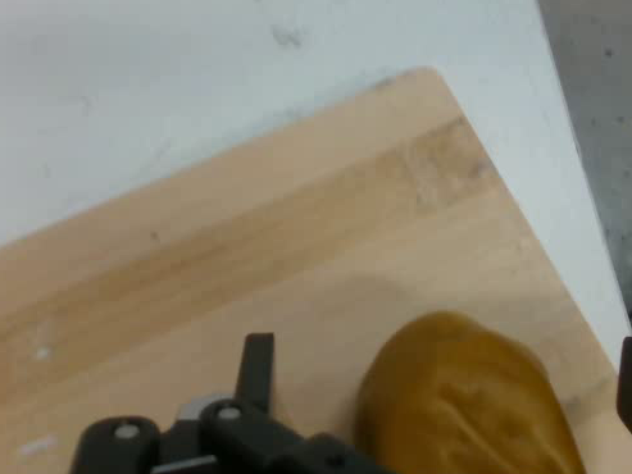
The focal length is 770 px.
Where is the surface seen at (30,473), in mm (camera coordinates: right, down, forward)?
(-77, 64, 213)

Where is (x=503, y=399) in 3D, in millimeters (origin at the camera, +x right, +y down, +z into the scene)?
(41, 35, 171)

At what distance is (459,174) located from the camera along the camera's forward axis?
0.242 meters

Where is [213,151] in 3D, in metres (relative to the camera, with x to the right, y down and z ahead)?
(-0.033, -0.027, 0.247)

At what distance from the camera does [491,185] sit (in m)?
0.241

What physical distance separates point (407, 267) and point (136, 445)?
130 mm

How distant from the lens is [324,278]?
9.07 inches

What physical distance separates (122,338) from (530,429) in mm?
116

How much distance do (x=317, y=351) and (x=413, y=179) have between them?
61 mm

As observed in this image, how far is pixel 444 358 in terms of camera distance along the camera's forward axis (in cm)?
18.0

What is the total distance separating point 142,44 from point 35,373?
11.1cm

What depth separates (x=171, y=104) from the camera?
0.822ft

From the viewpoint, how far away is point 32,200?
239 millimetres

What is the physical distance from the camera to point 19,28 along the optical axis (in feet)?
0.841

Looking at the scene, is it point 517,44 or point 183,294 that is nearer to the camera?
point 183,294

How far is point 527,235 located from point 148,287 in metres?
0.115

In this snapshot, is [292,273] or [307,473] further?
[292,273]

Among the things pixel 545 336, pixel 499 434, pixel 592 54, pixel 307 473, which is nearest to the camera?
pixel 307 473

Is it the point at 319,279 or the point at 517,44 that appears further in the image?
the point at 517,44

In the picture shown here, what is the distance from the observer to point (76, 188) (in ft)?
0.790

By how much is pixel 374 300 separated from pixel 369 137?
53 millimetres

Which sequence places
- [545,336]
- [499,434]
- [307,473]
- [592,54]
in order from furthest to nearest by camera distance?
[592,54]
[545,336]
[499,434]
[307,473]

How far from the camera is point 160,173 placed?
24.4 centimetres
